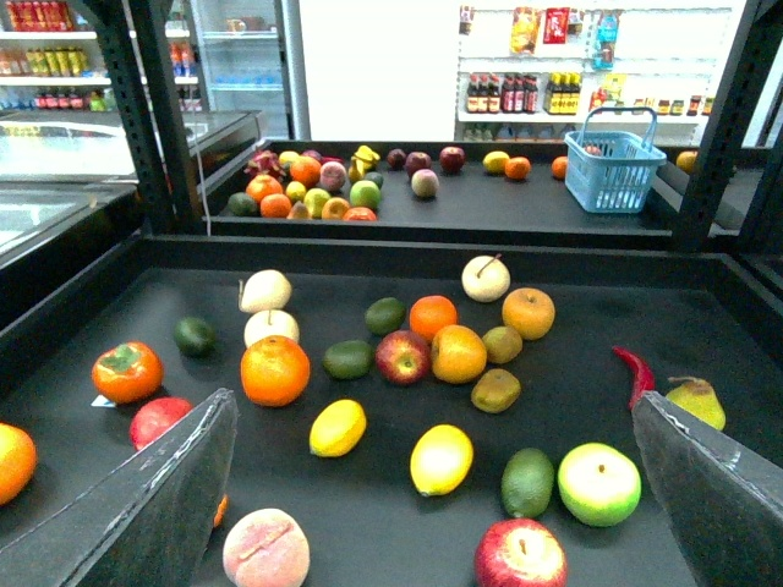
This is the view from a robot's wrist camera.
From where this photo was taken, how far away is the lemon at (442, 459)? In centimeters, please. 54 centimeters.
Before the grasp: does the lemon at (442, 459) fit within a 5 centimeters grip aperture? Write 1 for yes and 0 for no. 0
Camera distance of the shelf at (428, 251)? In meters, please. 0.97 meters.
